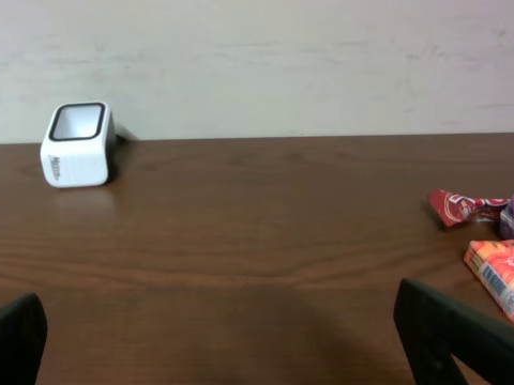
- Left or right: which way must the jaws travel to line up with the red-brown packet seen at column 460, row 209? Reply in plain English.
- Right, no doubt.
- Does the TCP fall short of the red-brown packet seen at column 460, row 209 after 14 in along its heading? Return a boolean.
- False
